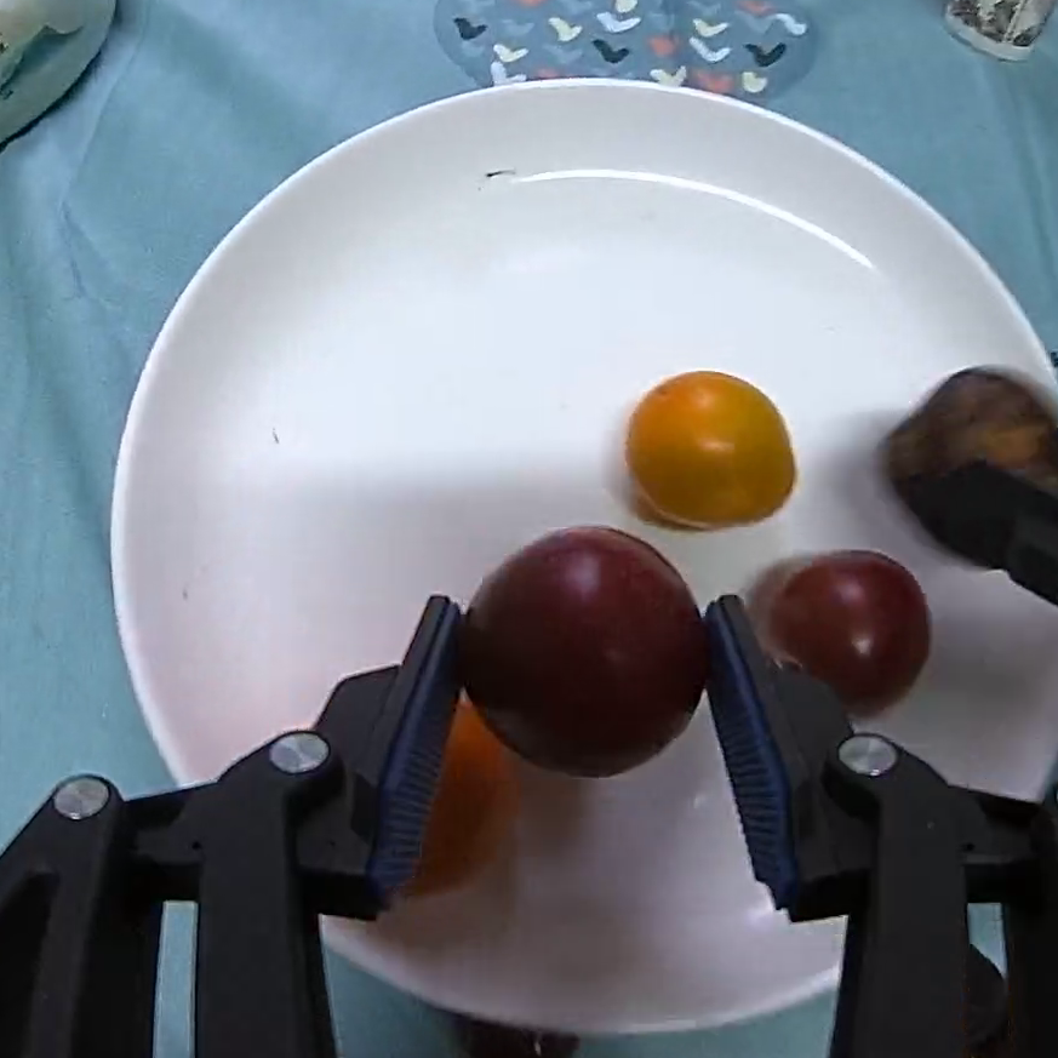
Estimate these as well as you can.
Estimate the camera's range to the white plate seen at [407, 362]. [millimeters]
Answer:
It's roughly 201 millimeters from the lens.
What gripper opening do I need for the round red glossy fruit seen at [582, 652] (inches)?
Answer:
About 1.5 inches.
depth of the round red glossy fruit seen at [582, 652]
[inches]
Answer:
Close to 4.1 inches.
